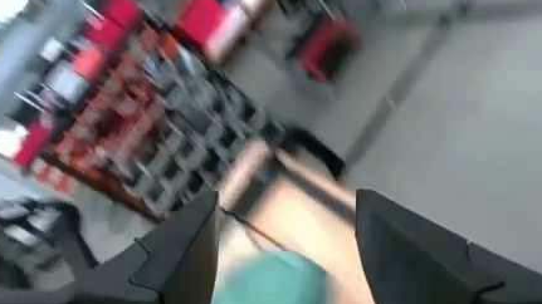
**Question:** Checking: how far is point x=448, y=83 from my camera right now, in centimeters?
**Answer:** 181.3 centimeters

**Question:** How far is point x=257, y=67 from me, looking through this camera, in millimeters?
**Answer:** 3920 millimeters

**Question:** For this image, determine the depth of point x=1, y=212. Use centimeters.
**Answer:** 69.4 centimeters

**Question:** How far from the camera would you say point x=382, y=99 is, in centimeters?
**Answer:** 212.5 centimeters

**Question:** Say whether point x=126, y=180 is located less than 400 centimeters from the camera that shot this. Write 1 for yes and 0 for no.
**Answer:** 1

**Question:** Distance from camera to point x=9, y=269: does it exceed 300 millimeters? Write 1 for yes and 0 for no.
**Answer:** 1

